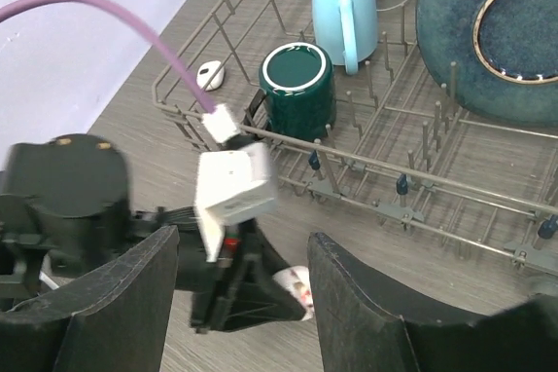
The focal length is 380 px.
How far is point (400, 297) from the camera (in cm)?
8.3
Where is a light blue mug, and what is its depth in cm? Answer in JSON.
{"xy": [344, 7], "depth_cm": 42.8}
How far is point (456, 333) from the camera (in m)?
0.045
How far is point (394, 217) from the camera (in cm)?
33.2
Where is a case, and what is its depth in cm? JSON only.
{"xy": [294, 283], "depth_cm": 32.2}
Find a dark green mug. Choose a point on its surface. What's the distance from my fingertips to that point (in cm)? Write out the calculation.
Where the fingertips would meet: at (241, 243), depth: about 14.9 cm
Dark green mug: at (296, 78), depth: about 40.5 cm
Ahead = object depth - fingertip depth = 40.5 - 14.9 = 25.6 cm
Right of the fingertips: about 5.4 cm
Down from the fingertips: about -14.4 cm
Distance = sqrt(ahead^2 + right^2 + down^2) = sqrt(25.6^2 + 5.4^2 + (-14.4)^2) = 29.9 cm
